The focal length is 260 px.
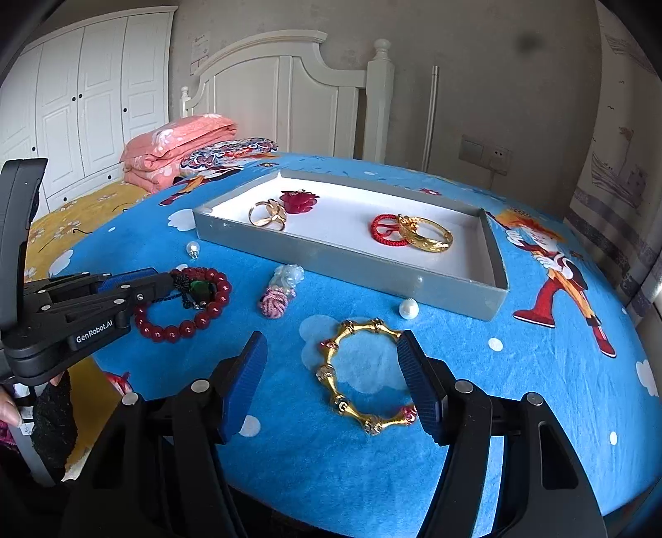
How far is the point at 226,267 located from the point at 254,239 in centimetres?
3.5

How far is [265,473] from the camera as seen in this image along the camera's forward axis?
8.8cm

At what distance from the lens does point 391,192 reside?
0.31 metres

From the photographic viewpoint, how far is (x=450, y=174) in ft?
2.48

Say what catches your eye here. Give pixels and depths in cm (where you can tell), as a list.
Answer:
- pink knot (281, 289): 17.3 cm
- grey tray (331, 265): 19.6 cm
- pink flower (299, 201): 28.3 cm
- dark red bead bracelet (215, 306)
- gold bamboo-style bangle (355, 376)

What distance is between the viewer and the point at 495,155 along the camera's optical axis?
632mm

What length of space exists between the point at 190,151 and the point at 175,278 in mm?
1113

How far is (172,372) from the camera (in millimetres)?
125

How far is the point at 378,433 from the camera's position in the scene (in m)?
0.10

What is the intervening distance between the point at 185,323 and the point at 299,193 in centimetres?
20.1

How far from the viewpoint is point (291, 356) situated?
0.473ft

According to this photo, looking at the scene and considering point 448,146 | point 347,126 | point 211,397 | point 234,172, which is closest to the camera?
point 211,397

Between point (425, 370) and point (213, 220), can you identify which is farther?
point (213, 220)

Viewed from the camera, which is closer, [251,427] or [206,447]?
[206,447]

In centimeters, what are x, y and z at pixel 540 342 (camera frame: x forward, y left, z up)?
(14.9, -16.6, -5.5)

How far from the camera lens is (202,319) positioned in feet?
0.50

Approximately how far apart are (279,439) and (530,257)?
331 mm

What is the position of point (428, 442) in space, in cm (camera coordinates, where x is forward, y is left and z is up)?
(10.2, -4.8, -8.5)
